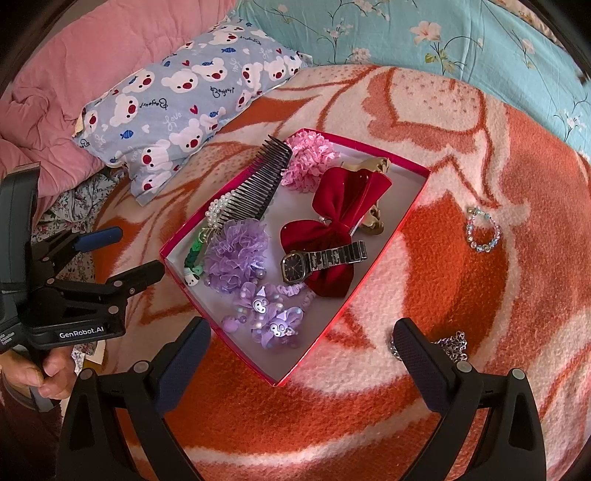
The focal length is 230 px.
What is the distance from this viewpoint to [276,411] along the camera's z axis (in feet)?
0.53

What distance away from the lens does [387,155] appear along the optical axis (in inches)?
10.42

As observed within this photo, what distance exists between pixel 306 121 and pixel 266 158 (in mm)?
181

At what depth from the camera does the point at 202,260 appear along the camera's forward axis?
24.3 cm

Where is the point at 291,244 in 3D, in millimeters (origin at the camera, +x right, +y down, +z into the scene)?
(-9, -9, 224)

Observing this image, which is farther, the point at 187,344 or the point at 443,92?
the point at 443,92

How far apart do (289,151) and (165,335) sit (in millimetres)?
255

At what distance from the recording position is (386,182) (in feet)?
0.64

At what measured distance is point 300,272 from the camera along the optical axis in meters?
0.21

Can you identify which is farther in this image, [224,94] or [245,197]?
[224,94]

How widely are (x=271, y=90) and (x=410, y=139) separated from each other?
15.14 inches

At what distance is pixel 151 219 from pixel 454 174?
19.12 inches

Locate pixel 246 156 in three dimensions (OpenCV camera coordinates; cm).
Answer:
(-9.2, -16.5, 35.5)

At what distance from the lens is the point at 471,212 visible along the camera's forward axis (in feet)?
0.77

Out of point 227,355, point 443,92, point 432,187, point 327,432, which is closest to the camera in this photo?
point 327,432

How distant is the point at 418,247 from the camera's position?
0.720ft

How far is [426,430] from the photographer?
0.403ft

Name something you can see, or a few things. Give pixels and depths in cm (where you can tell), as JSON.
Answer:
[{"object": "black comb", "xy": [258, 184], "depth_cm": 26.9}, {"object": "red bow", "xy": [340, 221], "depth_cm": 21.0}, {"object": "wristwatch", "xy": [317, 259], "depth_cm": 19.8}, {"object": "shallow red box", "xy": [382, 246]}, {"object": "bead bracelet", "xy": [482, 231]}, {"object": "bear-print pillow", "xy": [184, 103], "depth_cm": 32.8}]
